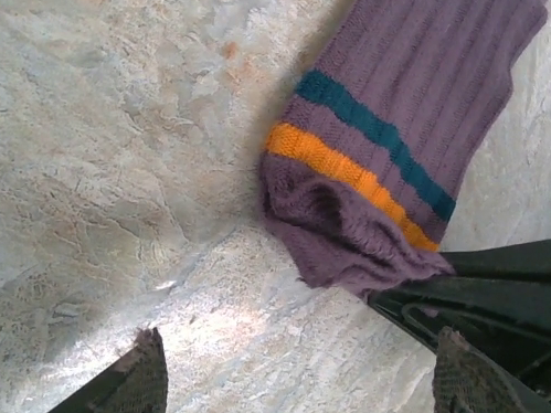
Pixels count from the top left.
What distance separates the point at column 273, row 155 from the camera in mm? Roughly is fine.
129 millimetres
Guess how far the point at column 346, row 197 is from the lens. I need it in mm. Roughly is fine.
129 millimetres
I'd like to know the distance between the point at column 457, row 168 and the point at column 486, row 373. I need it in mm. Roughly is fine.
128 millimetres
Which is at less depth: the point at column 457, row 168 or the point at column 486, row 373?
The point at column 486, row 373
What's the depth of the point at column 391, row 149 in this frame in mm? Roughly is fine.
155 millimetres
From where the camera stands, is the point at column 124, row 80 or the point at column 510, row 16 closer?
The point at column 124, row 80
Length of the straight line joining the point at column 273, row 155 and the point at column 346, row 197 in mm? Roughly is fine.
25 millimetres
